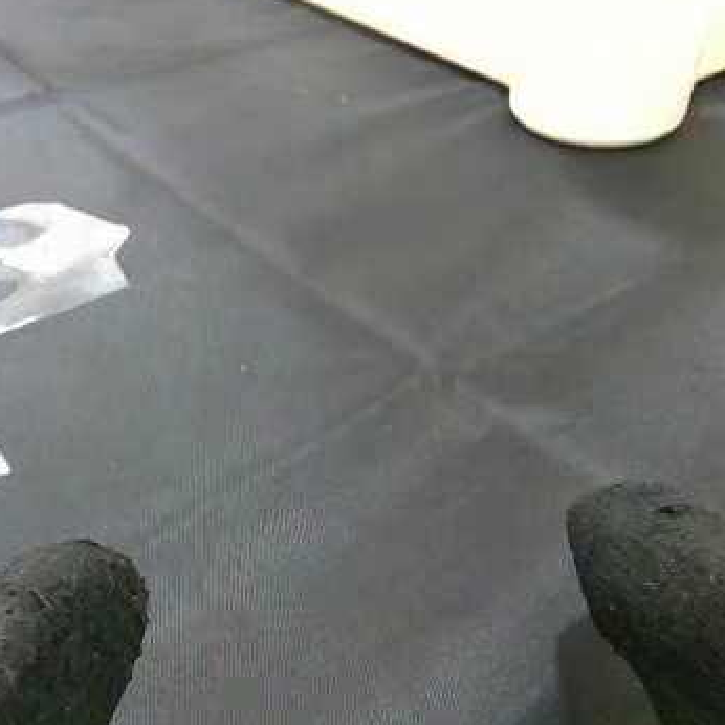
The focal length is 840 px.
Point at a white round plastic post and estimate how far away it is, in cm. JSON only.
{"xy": [610, 45], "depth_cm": 23.8}
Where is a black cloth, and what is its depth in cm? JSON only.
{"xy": [411, 323], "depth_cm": 19.8}
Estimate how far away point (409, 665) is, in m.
0.138
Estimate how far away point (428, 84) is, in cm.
29.0
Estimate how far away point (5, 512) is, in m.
0.163
